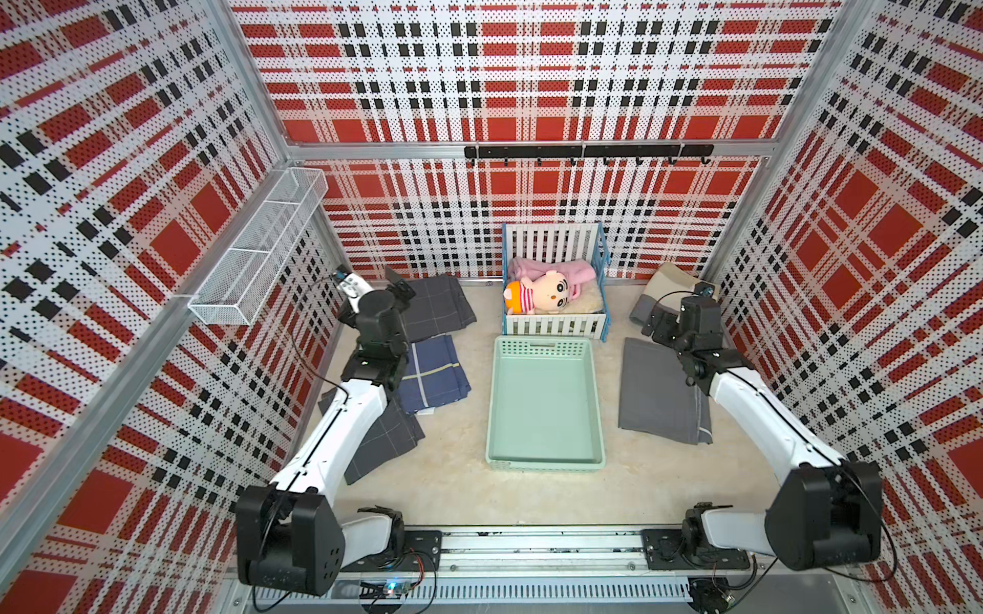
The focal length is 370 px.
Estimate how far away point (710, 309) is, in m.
0.630
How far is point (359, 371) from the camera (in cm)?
57.9
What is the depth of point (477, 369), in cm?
104.1
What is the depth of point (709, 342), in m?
0.645
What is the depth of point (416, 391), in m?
0.975
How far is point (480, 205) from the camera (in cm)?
107.2
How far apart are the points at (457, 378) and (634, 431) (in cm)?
46.4
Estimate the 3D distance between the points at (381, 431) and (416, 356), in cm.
21.9
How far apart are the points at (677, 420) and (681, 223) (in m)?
0.576
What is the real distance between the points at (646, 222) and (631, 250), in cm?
10.9
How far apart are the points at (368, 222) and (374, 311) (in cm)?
64.3
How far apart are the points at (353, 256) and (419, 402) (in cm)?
56.1
